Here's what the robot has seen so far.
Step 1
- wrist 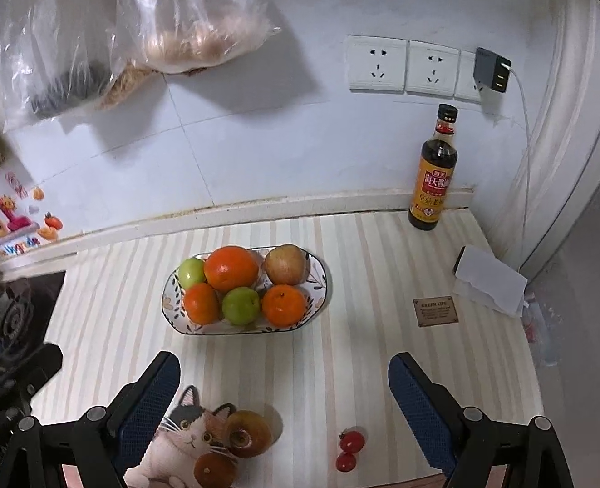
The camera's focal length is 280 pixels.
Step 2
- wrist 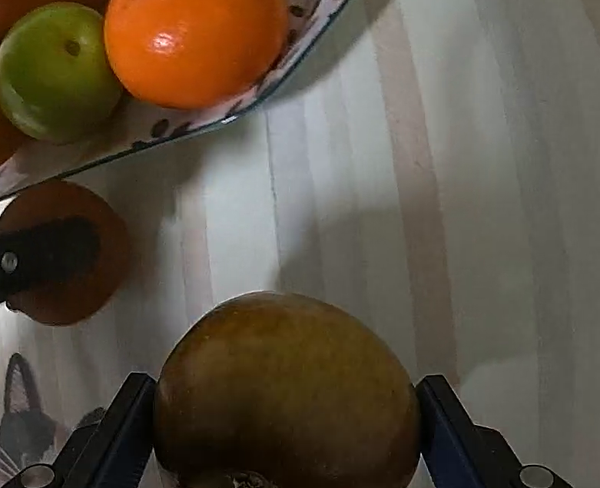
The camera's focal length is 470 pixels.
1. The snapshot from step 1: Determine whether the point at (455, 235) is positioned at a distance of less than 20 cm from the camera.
No
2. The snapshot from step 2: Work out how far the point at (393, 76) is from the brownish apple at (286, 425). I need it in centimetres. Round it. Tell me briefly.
About 12 cm, straight-line.
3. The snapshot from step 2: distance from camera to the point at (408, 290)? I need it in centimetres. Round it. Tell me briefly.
Looks like 15 cm.
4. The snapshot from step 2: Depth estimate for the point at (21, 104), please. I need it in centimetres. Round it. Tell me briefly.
Roughly 15 cm from the viewpoint.
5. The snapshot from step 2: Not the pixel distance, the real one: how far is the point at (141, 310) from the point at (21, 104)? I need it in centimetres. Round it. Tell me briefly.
Roughly 9 cm.
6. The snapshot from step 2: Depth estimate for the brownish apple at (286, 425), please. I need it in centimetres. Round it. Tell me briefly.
I'd say 8 cm.
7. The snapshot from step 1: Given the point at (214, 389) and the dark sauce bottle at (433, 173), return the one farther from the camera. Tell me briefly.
Farther: the dark sauce bottle at (433, 173)
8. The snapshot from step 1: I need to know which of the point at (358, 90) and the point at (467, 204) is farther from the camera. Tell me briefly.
The point at (467, 204) is farther.
